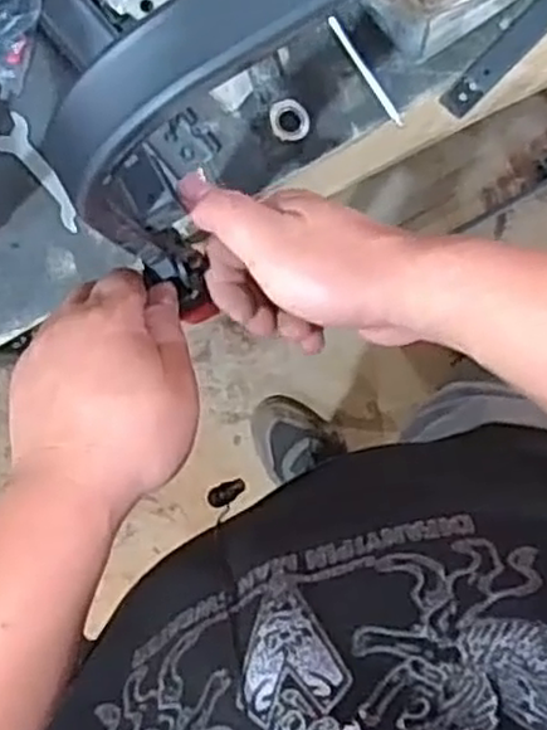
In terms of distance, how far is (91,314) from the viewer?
411 millimetres

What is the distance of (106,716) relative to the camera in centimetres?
33.9

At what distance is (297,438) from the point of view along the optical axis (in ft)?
4.366

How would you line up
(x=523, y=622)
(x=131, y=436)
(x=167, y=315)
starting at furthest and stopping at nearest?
(x=167, y=315) > (x=131, y=436) > (x=523, y=622)

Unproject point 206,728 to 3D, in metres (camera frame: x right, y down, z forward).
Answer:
(-0.023, 0.121, 0.298)

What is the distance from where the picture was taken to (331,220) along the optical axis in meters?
0.405

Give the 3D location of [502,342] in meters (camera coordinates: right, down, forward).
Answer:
(0.097, -0.010, 0.388)

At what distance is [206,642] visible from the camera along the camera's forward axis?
0.325 metres

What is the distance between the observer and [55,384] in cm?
39.7

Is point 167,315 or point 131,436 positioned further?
point 167,315

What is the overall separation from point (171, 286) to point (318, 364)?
3.015ft

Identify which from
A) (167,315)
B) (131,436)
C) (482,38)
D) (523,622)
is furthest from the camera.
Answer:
(482,38)

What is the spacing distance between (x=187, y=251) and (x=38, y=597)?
191 millimetres

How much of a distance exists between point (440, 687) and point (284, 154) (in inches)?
15.64

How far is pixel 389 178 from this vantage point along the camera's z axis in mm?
1366

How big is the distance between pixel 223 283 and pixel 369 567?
0.625ft

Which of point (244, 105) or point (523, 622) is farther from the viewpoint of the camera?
point (244, 105)

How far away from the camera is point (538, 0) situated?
56.2 centimetres

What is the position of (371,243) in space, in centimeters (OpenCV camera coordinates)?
(4.4, -5.6, 40.2)

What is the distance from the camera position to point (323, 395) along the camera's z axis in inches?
53.80

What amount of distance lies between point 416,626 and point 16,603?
0.167 meters

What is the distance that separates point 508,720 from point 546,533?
0.082 metres
